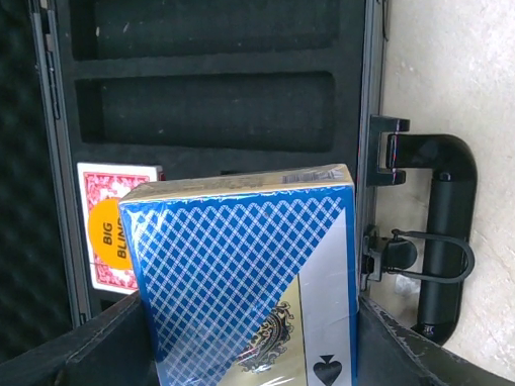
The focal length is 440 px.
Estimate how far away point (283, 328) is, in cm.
13.0
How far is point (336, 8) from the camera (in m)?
0.233
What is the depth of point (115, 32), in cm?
28.7
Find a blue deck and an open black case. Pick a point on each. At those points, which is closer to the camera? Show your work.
Blue deck: at (247, 280), depth ≈ 12.4 cm
Open black case: at (206, 113), depth ≈ 27.6 cm
Comparison: 12.4 < 27.6
Answer: blue deck
